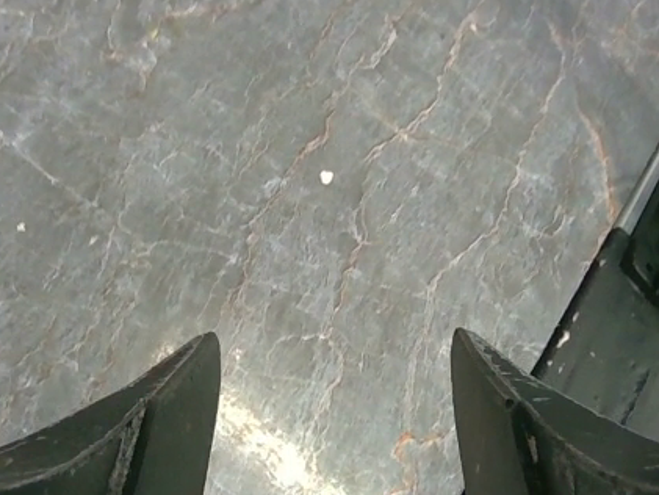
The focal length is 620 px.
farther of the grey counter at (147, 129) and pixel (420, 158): Pixel (420, 158)
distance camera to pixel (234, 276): 10.5 inches
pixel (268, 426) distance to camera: 10.0 inches
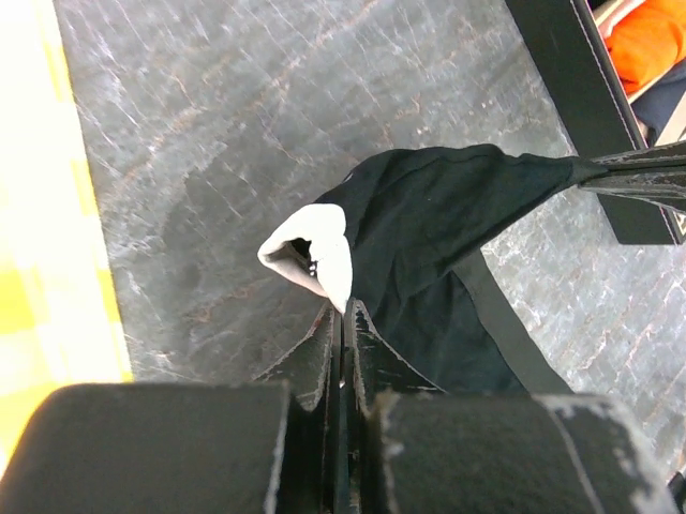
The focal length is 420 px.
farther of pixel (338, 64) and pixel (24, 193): Pixel (338, 64)
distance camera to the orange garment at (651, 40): 11.6 inches
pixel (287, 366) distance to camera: 3.5 inches
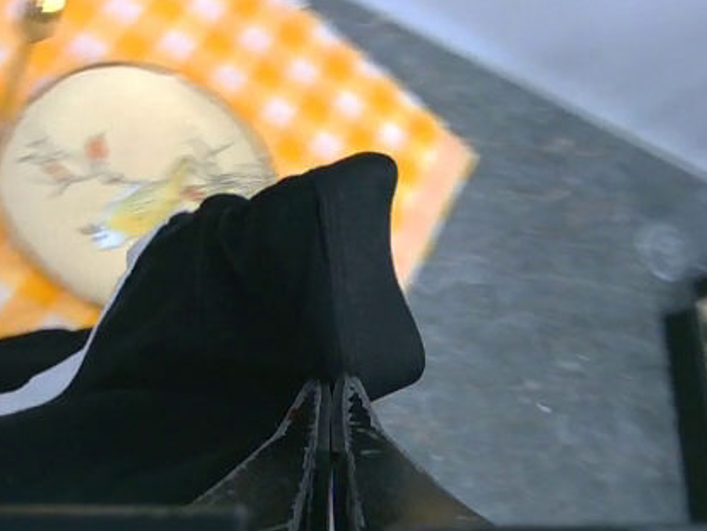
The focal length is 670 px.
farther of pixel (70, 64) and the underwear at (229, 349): Pixel (70, 64)
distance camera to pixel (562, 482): 23.6 inches
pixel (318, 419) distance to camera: 4.3 inches
